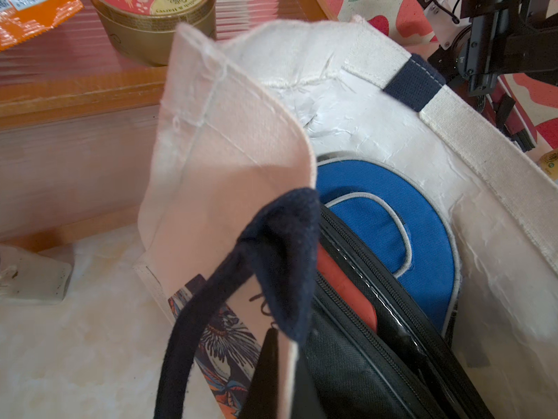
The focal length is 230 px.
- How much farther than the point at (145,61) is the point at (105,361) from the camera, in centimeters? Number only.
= 5.1
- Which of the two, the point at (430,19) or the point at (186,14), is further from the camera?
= point at (430,19)
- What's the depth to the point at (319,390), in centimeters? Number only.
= 9.5
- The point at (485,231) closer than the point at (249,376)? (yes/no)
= No
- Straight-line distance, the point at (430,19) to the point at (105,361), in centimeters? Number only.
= 54.5
